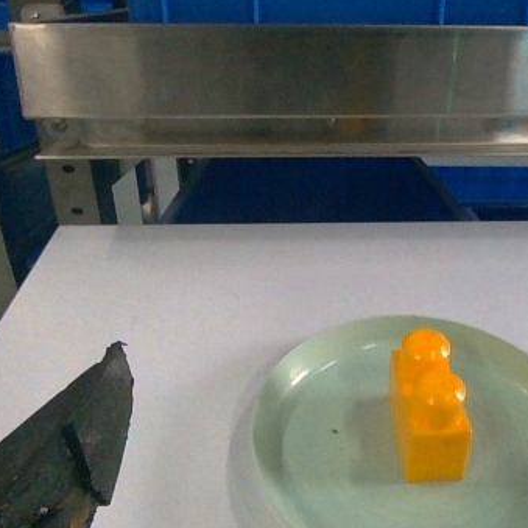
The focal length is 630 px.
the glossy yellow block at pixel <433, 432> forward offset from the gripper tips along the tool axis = 13.7 centimeters
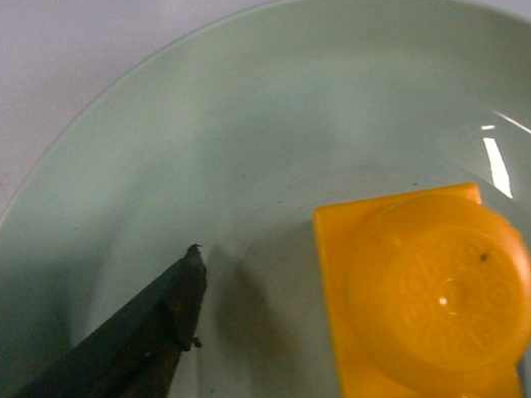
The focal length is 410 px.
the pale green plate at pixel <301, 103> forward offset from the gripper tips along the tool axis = 3.2 centimeters
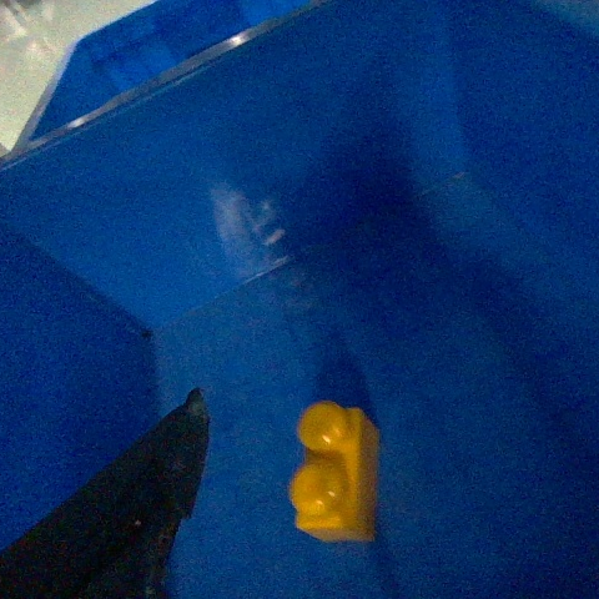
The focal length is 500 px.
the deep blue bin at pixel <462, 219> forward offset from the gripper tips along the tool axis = 29.8 centimeters
